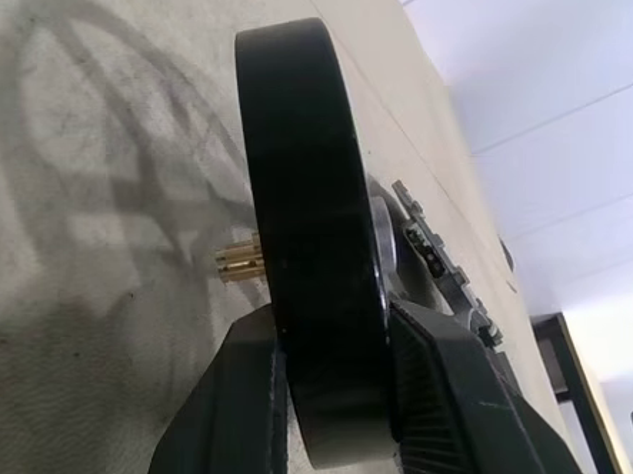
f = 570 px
In this image, the depth of the surface at [435, 277] is roughly 27 cm.
Looking through the camera, the surface at [452, 224] is about 44 cm away.
The camera sees the surface at [359, 293] at a depth of 8 cm.
The distance separating the surface at [369, 310] and the surface at [472, 434] is roughly 2 cm.
The actual distance between the surface at [359, 293] and the surface at [435, 277] is close to 20 cm.
From the lens, the surface at [546, 124] is about 97 cm away.
